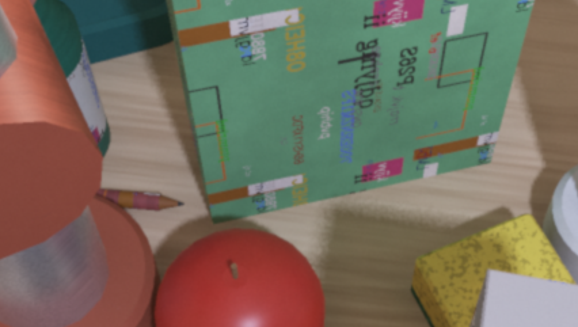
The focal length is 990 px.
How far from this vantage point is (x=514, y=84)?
1.906ft

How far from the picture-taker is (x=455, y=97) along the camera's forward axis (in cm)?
48.8

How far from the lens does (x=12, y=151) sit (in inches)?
13.14

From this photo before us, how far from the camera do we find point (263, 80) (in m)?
0.442

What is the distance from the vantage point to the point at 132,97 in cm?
58.2

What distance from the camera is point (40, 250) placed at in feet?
1.340

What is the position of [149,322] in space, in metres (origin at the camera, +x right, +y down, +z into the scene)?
(-0.067, 0.077, 0.485)

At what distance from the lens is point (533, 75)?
0.585m

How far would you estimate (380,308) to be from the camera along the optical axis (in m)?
0.504

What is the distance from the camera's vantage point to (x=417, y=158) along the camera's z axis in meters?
0.527
